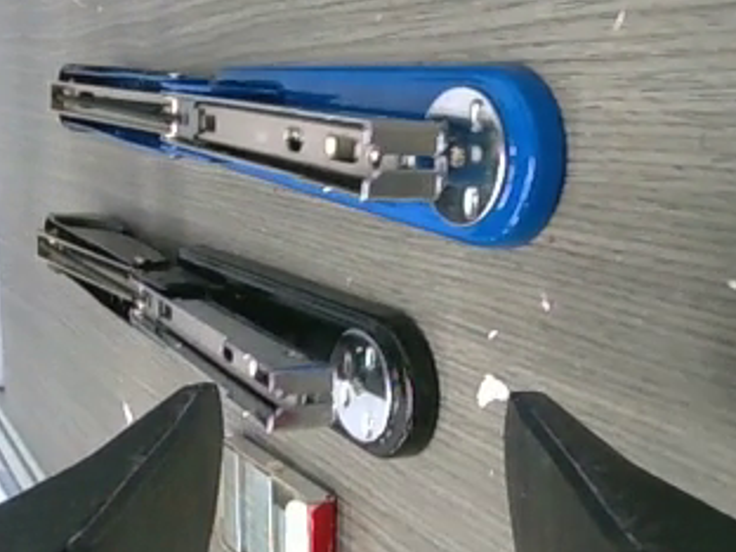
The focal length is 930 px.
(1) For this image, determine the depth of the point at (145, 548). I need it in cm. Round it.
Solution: about 10 cm
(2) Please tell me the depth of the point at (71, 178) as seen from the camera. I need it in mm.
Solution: about 497 mm
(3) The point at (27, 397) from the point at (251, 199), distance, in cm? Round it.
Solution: about 42 cm
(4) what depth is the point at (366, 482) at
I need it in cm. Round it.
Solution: about 25 cm
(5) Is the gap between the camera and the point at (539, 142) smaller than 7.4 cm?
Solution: no
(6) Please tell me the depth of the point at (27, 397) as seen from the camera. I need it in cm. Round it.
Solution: about 65 cm
